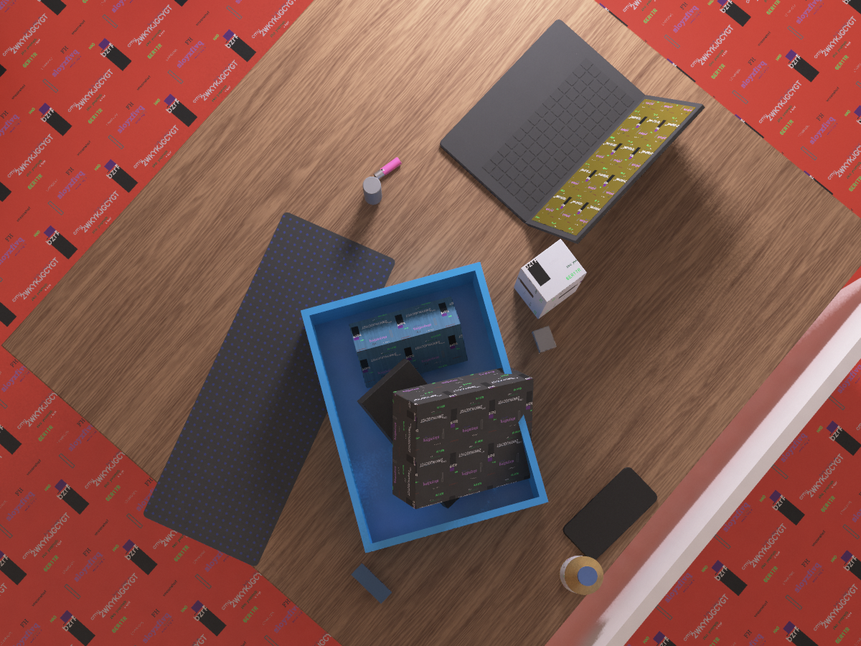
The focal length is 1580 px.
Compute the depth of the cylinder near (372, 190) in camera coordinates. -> approx. 2.60 metres
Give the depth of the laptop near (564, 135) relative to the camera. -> approx. 2.69 metres
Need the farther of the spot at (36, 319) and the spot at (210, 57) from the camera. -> the spot at (210, 57)
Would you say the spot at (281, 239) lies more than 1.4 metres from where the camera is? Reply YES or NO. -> YES
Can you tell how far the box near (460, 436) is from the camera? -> approx. 2.45 metres
